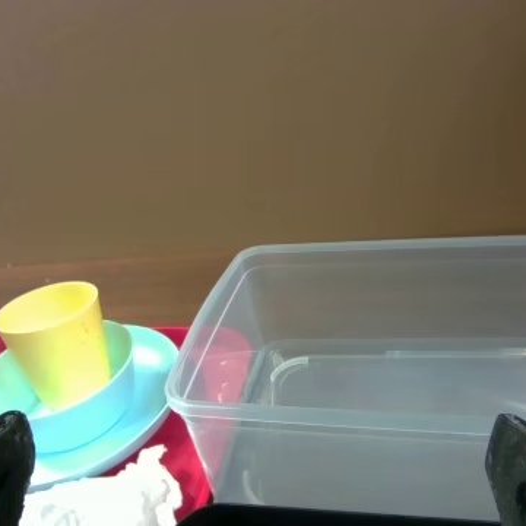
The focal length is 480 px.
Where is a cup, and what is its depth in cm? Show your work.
Location: (48, 322)
Endpoints: (18, 364), (101, 322)
Size in pixels = √((101 - 18)² + (364 - 322)²) = 93 px
Physical size ≈ 6.5 cm
Depth = focal length · physical size / size in pixels = 480 · 6.5 / 93 = 33.5 cm
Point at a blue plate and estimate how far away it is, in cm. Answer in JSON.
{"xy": [70, 465], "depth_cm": 32.1}
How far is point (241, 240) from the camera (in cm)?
63.7
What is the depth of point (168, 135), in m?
0.58
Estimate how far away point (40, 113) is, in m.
0.59
